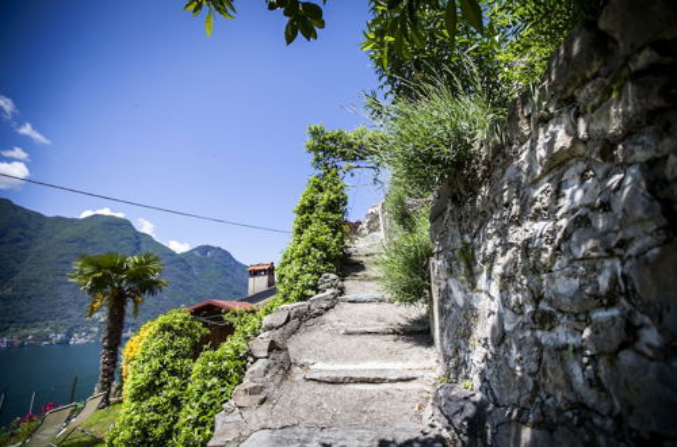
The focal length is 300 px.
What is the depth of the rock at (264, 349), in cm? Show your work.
Edges: (249, 348), (276, 348)
Actual size ≈ 33.8 cm
Apparent size = 276 - 249 = 27 px
Depth = focal length × actual size / apparent size = 300 × 33.8 / 27 = 375.6 cm
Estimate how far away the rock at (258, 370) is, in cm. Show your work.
Edges: (245, 381), (267, 359)
Actual size ≈ 36.0 cm
Apparent size = √((267 - 245)² + (381 - 359)²) = 31 px
Depth = focal length × actual size / apparent size = 300 × 36.0 / 31 = 348.4 cm
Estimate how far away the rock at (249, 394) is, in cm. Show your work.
Edges: (232, 395), (267, 394)
Actual size ≈ 36.2 cm
Apparent size = √((267 - 232)² + (395 - 394)²) = 35 px
Depth = focal length × actual size / apparent size = 300 × 36.2 / 35 = 310.3 cm
